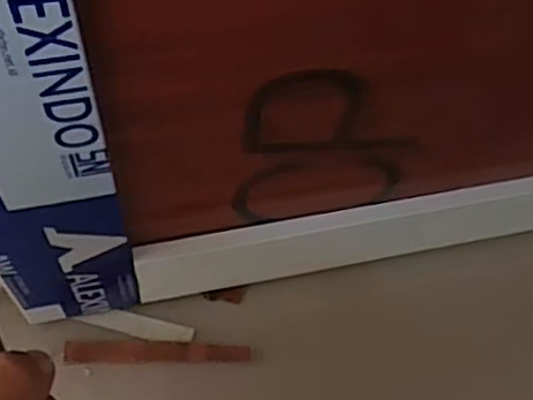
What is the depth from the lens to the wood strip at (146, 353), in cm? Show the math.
Edges: (62, 353), (253, 350)
Physical size across the line of sight ≈ 14.0 cm
Size in the image = √((253 − 62)² + (353 − 350)²) = 191 px
Focal length ≈ 720 px
Distance from the camera = focal length × physical size ÷ size in the image = 720 × 14.0 ÷ 191 = 52.8 cm
